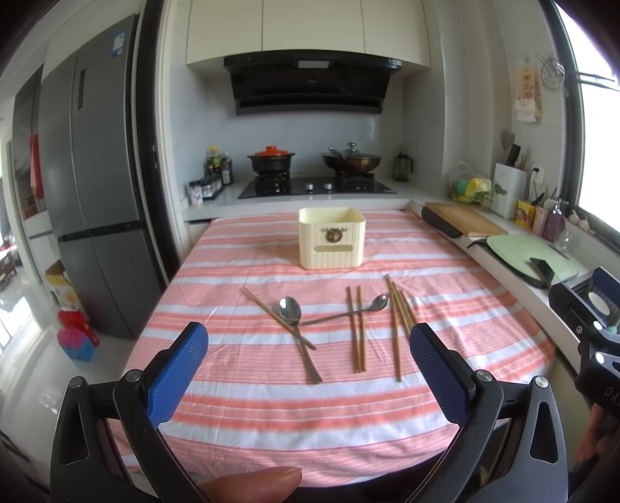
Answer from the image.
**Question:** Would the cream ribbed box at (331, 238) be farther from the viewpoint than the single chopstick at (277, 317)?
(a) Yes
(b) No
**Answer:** a

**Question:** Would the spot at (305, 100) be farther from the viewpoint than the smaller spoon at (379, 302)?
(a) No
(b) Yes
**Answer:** b

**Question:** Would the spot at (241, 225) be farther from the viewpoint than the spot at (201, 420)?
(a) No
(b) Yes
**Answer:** b

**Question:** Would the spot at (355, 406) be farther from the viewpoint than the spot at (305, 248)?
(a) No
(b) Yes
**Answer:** a

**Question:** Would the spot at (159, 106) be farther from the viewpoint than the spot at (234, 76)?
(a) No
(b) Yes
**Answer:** a

